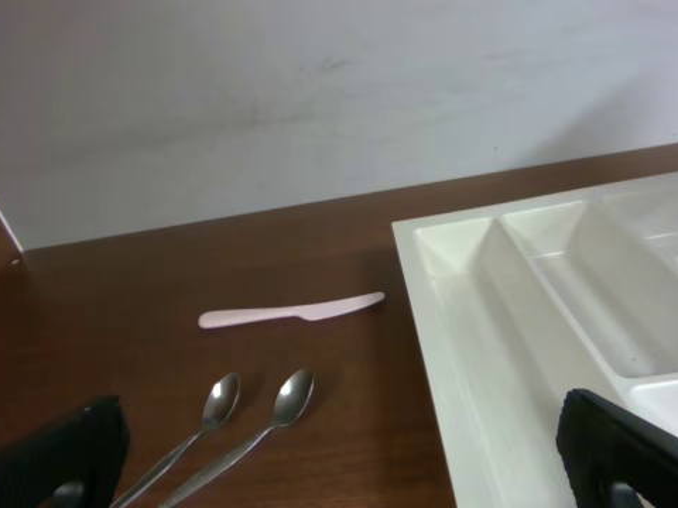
- measured depth of the spot at (410, 103) (centimetres): 56.9
- closer to viewer the spot at (127, 222) vs the spot at (408, 112): spot at (408, 112)
- the spot at (376, 134) compared to the spot at (569, 385), nearer: spot at (569, 385)
